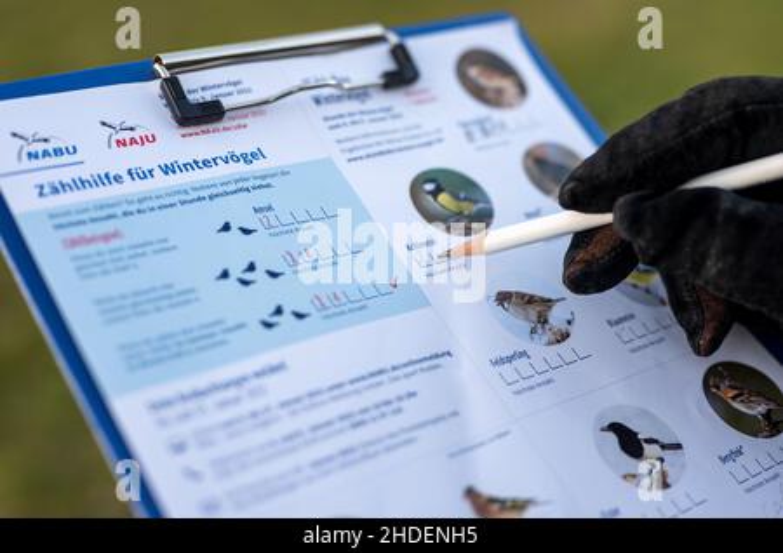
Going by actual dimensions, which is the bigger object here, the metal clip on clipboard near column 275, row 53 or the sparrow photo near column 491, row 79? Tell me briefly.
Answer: The metal clip on clipboard, in real size.
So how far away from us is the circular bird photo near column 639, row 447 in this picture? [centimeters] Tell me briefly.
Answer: Estimated at 52.0 centimetres.
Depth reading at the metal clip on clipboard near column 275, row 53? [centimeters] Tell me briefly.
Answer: Its depth is about 59.0 centimetres.
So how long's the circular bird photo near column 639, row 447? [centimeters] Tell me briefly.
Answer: 3.5 centimetres or so.
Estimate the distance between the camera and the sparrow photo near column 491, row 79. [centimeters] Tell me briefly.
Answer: 63.4 centimetres from the camera.
